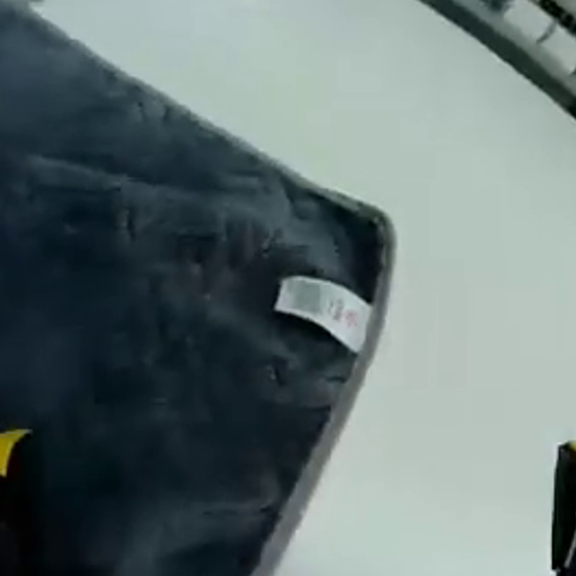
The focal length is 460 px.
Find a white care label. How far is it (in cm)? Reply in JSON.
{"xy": [327, 303], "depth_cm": 23.3}
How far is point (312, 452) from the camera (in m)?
0.181
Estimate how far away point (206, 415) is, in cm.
17.2
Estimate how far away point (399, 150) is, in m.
0.386
